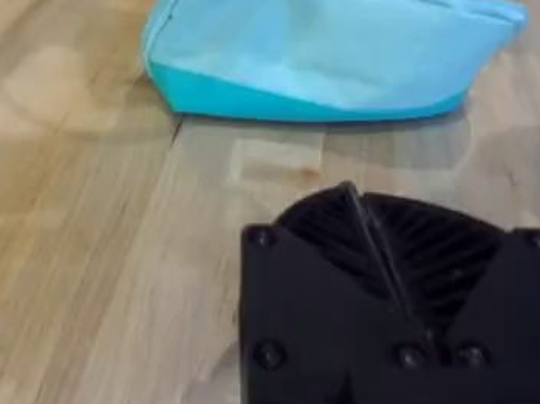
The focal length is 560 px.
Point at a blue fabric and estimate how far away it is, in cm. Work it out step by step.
Pixel: (319, 28)
Endpoints: (152, 15), (526, 15)
Size in pixels = 526 - 152 = 374 px
Real size: about 21.8 cm
Depth = focal length * real size / size in pixels = 560 * 21.8 / 374 = 32.6 cm
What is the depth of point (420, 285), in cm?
14.7
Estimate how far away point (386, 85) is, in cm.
34.8
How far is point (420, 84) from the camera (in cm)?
34.9
